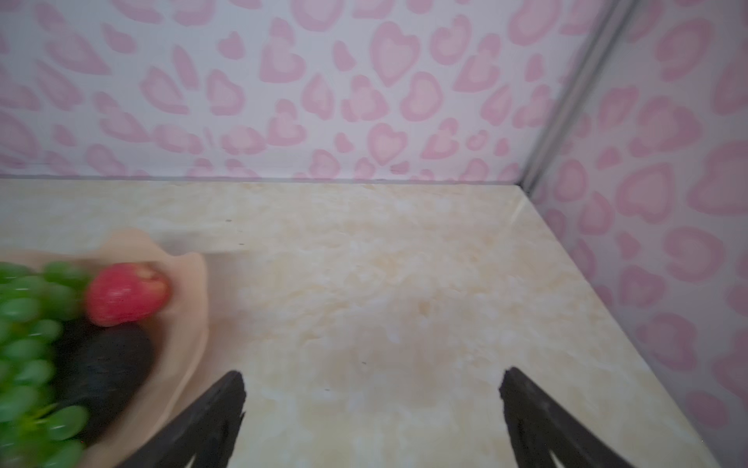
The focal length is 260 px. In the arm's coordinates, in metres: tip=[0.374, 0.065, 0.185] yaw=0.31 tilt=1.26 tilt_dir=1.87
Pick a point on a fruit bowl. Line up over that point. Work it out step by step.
Fruit bowl: pixel (177, 327)
Going straight down, the gripper lands at: (361, 460)
Offset right in the picture ≈ -0.186 m
Offset up in the picture ≈ 0.094 m
Picture right, in the arm's axes = (cos(yaw), sin(yaw)) = (cos(0.31), sin(0.31)) = (0.952, 0.305)
Picture up, in the arm's axes = (-sin(yaw), cos(yaw)) = (-0.305, 0.952)
Move = offset right × picture right + offset up × picture up = -0.186 × (0.952, 0.305) + 0.094 × (-0.305, 0.952) = (-0.206, 0.033) m
Target = tip + move = (0.374, 0.065) + (-0.206, 0.033) = (0.168, 0.098) m
Distance to move = √((-0.206)² + 0.033²) = 0.209 m
Lined up already (within 0.02 m)? 0.209 ≥ 0.02, so no
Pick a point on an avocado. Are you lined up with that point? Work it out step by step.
Avocado: pixel (110, 366)
Going straight down, the gripper lands at: (361, 460)
Offset right in the picture ≈ -0.201 m
Offset up in the picture ≈ 0.048 m
Picture right, in the arm's axes = (cos(yaw), sin(yaw)) = (cos(0.31), sin(0.31)) = (0.952, 0.305)
Picture up, in the arm's axes = (-sin(yaw), cos(yaw)) = (-0.305, 0.952)
Move = offset right × picture right + offset up × picture up = -0.201 × (0.952, 0.305) + 0.048 × (-0.305, 0.952) = (-0.206, -0.016) m
Target = tip + move = (0.374, 0.065) + (-0.206, -0.016) = (0.168, 0.049) m
Distance to move = √((-0.206)² + (-0.016)²) = 0.207 m
Lined up (within 0.02 m)? 0.207 ≥ 0.02, so no
